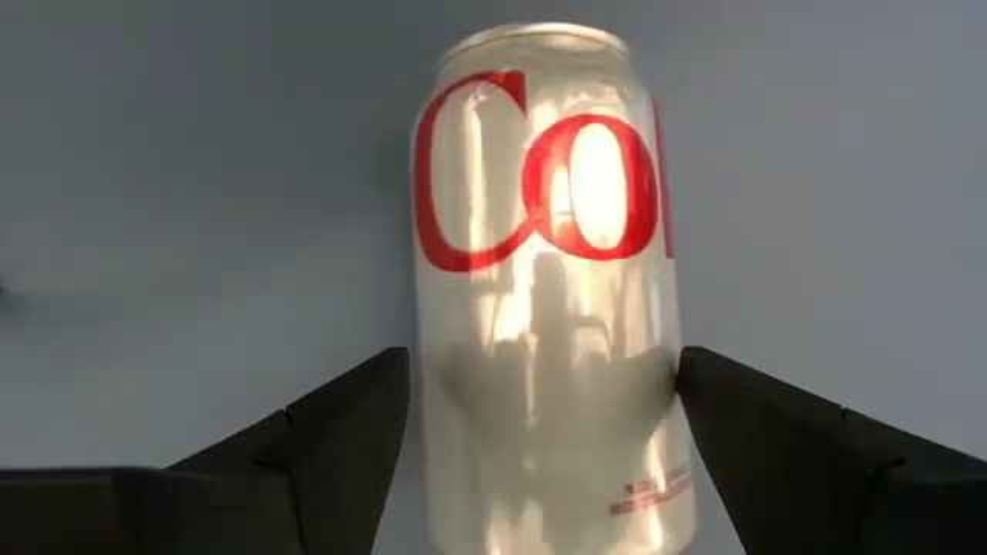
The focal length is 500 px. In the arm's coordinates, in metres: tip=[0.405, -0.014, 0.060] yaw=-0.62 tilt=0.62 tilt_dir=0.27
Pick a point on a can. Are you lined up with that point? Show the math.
Can: pixel (560, 440)
Going straight down, the gripper lands at: (543, 369)
Offset right in the image ≈ -0.002 m
Offset up in the image ≈ -0.013 m
Image right, in the arm's axes = (cos(yaw), sin(yaw)) = (cos(-0.62), sin(-0.62)) = (0.814, -0.581)
Image up, in the arm's axes = (-sin(yaw), cos(yaw)) = (0.581, 0.814)
Move = offset right · image right + offset up · image up = -0.002 · (0.814, -0.581) + (-0.013) · (0.581, 0.814) = (-0.009, -0.009) m
Target = tip + move = (0.405, -0.014) + (-0.009, -0.009) = (0.396, -0.023) m
Length of the move = √((-0.009)² + (-0.009)²) = 0.013 m
Lined up (within 0.02 m)? 0.013 < 0.02, so yes
